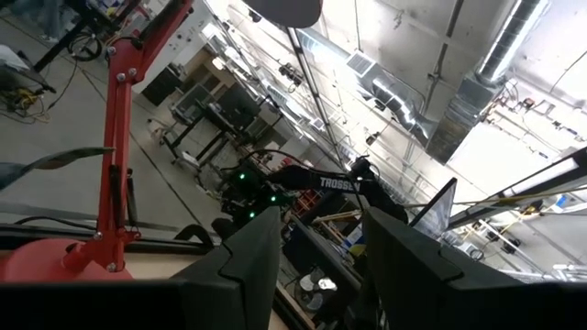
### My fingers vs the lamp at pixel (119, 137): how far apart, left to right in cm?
21.8cm left, roughly.

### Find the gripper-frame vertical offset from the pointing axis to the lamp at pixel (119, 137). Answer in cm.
You'd move 3.0cm down.

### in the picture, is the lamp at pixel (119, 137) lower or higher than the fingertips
In the picture, the lamp at pixel (119, 137) appears higher than the fingertips.

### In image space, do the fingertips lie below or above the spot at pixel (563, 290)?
In the image, the fingertips are above the spot at pixel (563, 290).

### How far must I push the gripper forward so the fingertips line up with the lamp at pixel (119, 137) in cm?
Approx. 23.9cm.

